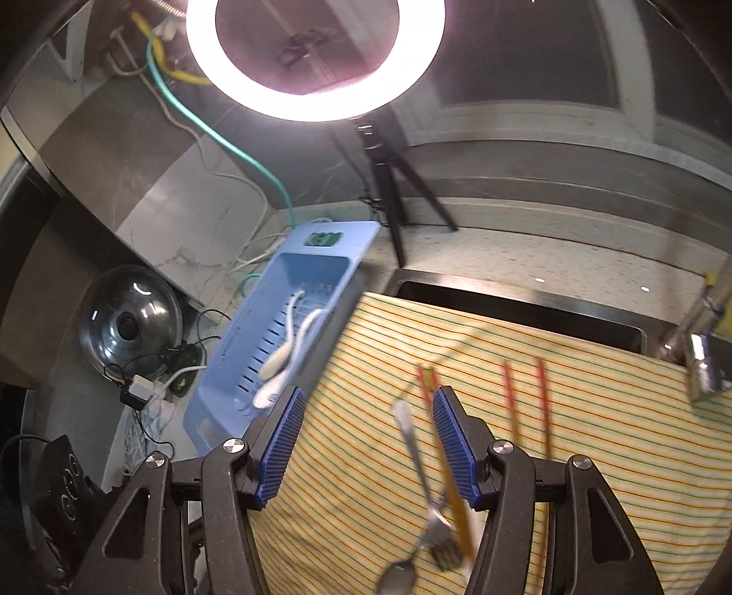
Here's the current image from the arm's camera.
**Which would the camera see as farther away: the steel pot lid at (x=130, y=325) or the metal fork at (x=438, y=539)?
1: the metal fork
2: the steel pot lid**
2

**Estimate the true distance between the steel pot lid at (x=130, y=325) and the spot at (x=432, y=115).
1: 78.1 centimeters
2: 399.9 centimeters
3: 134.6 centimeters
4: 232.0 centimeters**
1

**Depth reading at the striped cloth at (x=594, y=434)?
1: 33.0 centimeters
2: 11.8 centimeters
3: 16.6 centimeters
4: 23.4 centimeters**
3

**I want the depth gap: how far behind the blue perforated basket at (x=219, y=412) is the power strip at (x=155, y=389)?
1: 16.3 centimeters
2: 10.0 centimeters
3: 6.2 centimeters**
1

